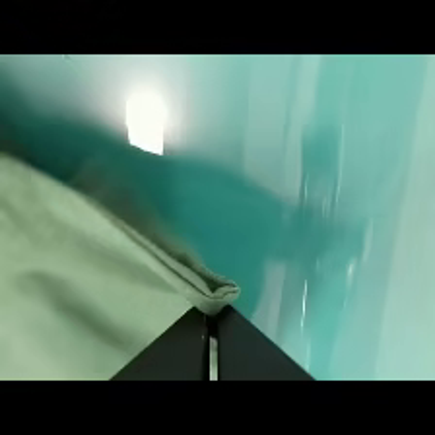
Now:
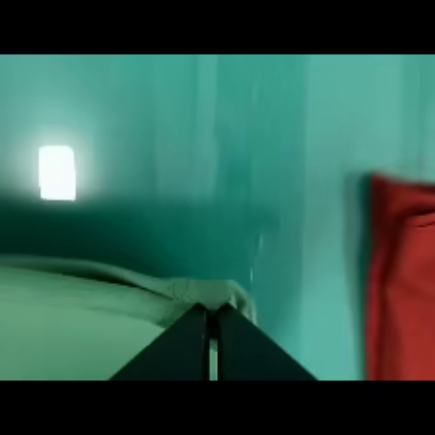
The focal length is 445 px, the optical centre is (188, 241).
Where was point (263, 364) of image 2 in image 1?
on the gripper
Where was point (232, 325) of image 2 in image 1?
on the gripper
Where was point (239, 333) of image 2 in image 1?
on the gripper
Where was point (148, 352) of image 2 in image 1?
on the gripper
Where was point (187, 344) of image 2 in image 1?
on the gripper
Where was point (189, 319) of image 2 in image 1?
on the gripper
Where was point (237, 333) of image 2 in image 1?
on the gripper
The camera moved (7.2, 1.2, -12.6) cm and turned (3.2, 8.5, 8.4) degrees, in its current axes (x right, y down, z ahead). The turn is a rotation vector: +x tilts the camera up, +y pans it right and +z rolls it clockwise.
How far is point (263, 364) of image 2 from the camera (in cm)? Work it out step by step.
Match in image 1: it moves with the camera, so can't triangulate
Depth: about 11.2 cm
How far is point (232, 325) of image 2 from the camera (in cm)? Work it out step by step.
Match in image 1: it moves with the camera, so can't triangulate
Depth: about 13.9 cm
